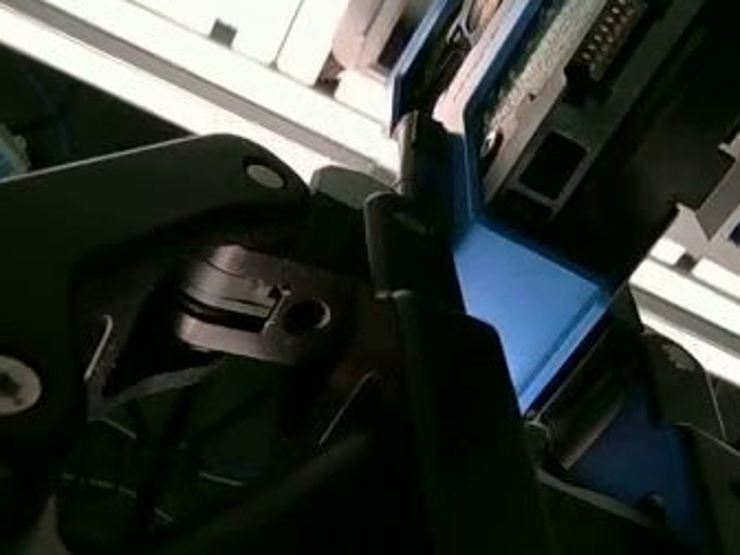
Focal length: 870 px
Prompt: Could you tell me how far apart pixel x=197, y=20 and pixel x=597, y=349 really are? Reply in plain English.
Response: The segment joining pixel x=197, y=20 and pixel x=597, y=349 has a length of 22.9 cm.

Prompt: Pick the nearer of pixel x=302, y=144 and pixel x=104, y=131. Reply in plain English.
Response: When pixel x=302, y=144 and pixel x=104, y=131 are compared by distance to the camera, the closer is pixel x=302, y=144.

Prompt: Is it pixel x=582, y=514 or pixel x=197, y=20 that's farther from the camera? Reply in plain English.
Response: When pixel x=582, y=514 and pixel x=197, y=20 are compared by camera distance, the farther is pixel x=197, y=20.

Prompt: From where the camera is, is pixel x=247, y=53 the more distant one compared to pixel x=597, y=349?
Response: Yes.

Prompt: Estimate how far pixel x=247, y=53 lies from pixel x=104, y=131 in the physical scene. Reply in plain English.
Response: Going straight from pixel x=104, y=131 to pixel x=247, y=53 covers 98.7 cm.

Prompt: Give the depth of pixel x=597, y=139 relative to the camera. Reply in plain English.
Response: Pixel x=597, y=139 has a depth from the camera of 12.1 cm.

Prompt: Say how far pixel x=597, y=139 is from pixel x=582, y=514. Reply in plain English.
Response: The Euclidean distance from pixel x=597, y=139 to pixel x=582, y=514 measures 5.5 cm.

